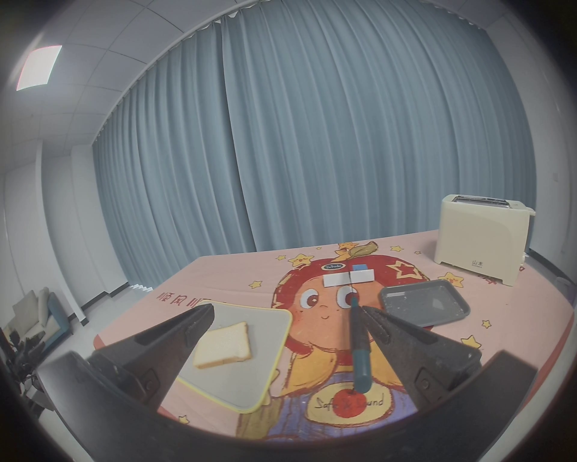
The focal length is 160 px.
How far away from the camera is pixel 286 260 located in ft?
1.717

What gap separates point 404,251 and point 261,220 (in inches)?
36.18

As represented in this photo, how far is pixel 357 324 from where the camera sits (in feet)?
0.574

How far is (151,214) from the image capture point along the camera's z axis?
138.1cm

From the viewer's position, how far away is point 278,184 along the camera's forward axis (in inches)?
41.17

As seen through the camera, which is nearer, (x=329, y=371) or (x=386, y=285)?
(x=329, y=371)

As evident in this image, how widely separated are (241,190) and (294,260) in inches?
31.40

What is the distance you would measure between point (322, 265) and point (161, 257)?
198.1cm

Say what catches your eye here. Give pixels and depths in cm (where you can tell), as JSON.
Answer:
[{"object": "cream toaster", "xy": [483, 245]}, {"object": "grey tray", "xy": [424, 303], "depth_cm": 21.1}, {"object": "knife", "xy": [360, 343], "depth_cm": 14.5}, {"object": "grey cutting board", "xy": [264, 366], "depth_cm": 18.3}]

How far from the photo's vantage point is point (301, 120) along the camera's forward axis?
0.877m

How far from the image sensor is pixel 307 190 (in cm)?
101.2

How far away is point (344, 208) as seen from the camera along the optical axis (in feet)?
3.271

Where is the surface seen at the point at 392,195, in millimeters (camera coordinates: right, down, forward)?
(683, -237, 901)

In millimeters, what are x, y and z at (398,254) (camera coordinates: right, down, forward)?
(322, 69, 395)

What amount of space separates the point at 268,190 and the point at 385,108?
959 millimetres

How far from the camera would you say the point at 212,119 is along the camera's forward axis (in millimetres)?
959

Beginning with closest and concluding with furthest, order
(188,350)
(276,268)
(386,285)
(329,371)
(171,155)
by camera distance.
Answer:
(188,350)
(329,371)
(386,285)
(276,268)
(171,155)

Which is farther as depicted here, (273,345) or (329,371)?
(273,345)
